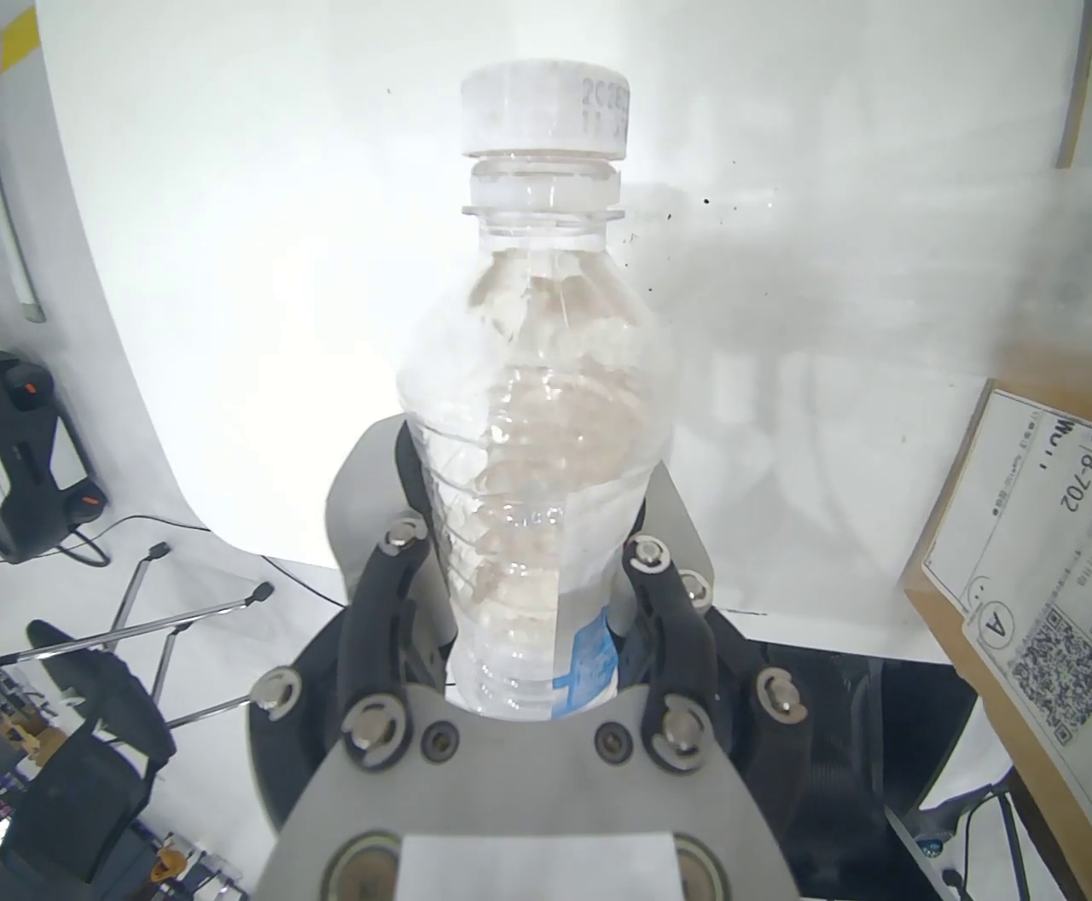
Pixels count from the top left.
the white cap span across - 1.4 cm
true length of the white cap - 3.1 cm
measured distance the white cap at column 525, row 104 to the cardboard box at column 949, row 543 - 20.5 cm
